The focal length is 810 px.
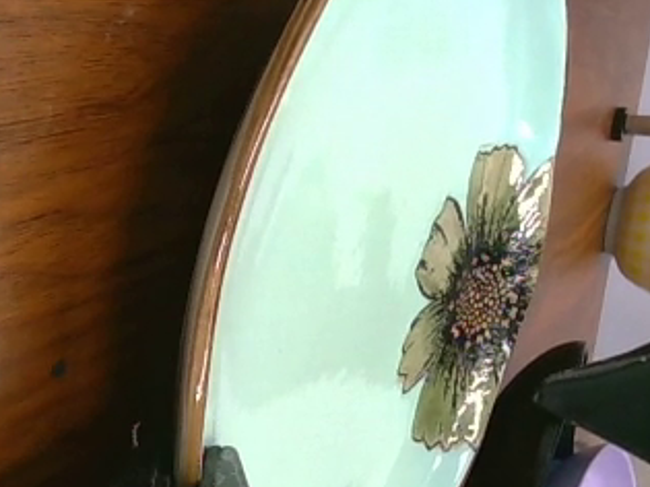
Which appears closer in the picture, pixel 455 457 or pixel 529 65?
pixel 529 65

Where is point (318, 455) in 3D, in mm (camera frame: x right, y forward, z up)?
(-2, 206, -55)

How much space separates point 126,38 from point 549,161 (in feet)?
0.571

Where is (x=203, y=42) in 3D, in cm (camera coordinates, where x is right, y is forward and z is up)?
(-2.2, 14.6, 3.6)

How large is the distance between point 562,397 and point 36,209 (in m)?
0.273

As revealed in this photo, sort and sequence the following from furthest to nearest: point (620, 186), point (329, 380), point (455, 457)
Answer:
point (620, 186) > point (455, 457) > point (329, 380)

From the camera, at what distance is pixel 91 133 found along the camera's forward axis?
12.3cm

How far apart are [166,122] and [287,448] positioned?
0.087 m

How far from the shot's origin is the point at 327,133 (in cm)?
17.7

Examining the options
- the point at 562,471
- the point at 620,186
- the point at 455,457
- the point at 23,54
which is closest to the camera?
the point at 23,54

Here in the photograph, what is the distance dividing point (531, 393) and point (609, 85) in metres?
0.260

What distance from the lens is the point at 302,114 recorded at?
16.5 centimetres

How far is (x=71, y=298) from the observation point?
0.407 feet

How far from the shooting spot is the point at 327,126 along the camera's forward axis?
17.6cm

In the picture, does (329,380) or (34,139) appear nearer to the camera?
(34,139)

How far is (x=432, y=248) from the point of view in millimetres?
242

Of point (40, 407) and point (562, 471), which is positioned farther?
point (562, 471)

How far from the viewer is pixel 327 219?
0.187 meters

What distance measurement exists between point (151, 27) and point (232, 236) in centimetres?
3.9

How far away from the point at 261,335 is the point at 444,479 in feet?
0.407

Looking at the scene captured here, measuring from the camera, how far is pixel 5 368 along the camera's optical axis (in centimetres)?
11.3

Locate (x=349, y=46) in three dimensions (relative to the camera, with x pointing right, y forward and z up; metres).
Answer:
(0.005, 0.174, 0.041)

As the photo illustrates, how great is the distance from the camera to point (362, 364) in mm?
221
